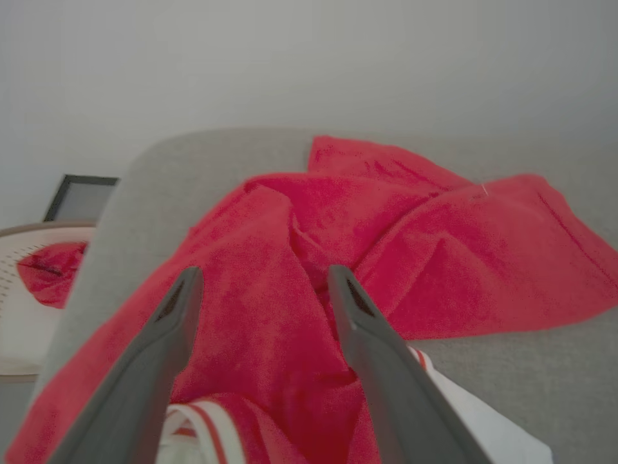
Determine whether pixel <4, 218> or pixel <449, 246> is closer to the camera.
Pixel <449, 246>.
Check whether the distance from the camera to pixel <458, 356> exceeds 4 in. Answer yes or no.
Yes.
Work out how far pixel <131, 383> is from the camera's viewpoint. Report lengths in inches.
2.4 in.
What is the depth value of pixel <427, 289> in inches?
8.8 in.
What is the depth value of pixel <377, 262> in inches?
8.6 in.
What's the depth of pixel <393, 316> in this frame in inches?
8.6 in.
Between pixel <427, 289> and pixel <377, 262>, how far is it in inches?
1.5 in.
